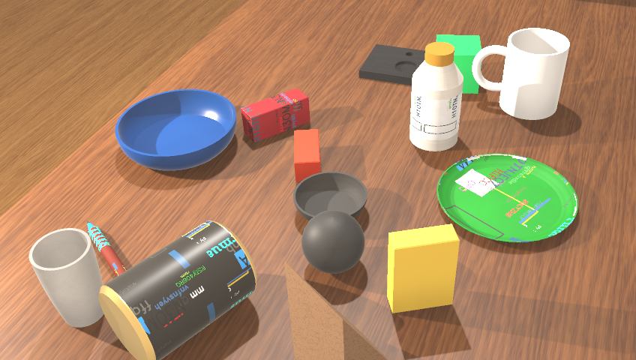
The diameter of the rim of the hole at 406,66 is 30 mm.
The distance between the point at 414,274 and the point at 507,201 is 178 mm.
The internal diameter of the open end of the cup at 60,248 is 43 mm.
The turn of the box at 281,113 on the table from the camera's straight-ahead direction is 61°.
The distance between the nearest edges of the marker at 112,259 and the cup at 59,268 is 18 mm.
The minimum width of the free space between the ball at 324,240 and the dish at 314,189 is 9 mm.
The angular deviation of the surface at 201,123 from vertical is 90°.
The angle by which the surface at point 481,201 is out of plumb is 90°.
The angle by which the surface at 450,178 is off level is 26°.
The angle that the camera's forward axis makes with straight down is 51°.
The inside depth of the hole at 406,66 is 4 mm.
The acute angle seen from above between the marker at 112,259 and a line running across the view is 55°.
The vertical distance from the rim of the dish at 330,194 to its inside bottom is 17 mm.
